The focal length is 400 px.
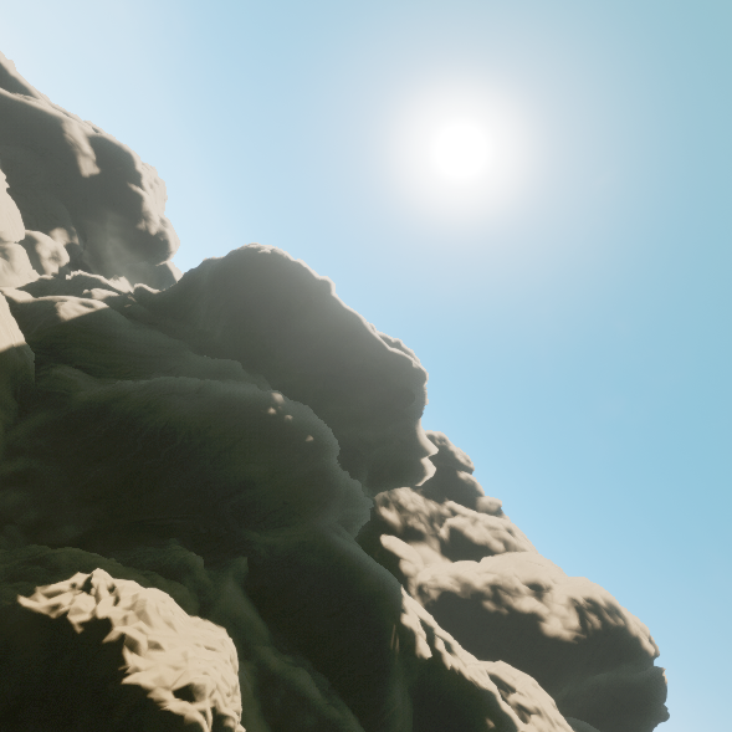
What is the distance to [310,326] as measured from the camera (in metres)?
57.2

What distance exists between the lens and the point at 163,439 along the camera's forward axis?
30911mm

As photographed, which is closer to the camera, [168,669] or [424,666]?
[168,669]

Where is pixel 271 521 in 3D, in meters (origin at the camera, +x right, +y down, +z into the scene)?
(-7.94, 12.91, 33.13)

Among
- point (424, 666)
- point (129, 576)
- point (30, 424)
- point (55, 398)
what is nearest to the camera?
point (129, 576)

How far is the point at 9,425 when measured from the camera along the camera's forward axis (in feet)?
101

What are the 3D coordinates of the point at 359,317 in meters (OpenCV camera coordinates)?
(-1.01, -7.00, 56.93)

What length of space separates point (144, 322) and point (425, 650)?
5220 cm

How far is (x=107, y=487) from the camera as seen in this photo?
96.1 feet

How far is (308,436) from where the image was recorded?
35.2 meters

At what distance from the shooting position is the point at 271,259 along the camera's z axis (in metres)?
57.1

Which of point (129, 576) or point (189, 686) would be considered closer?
point (189, 686)

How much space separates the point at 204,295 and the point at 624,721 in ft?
359

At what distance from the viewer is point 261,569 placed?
32.7m

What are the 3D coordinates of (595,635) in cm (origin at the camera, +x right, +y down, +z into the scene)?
(4408, 5184, 7850)

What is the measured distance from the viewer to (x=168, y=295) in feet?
201

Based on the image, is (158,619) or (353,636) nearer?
(158,619)

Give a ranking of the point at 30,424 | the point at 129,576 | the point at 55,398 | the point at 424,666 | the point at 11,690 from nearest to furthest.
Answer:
the point at 11,690
the point at 129,576
the point at 30,424
the point at 55,398
the point at 424,666

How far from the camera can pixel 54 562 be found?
66.1 ft

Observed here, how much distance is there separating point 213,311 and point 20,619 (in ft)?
150

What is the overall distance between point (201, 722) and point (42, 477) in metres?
21.6

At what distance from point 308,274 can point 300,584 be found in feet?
133

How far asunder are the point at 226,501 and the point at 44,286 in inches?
1851
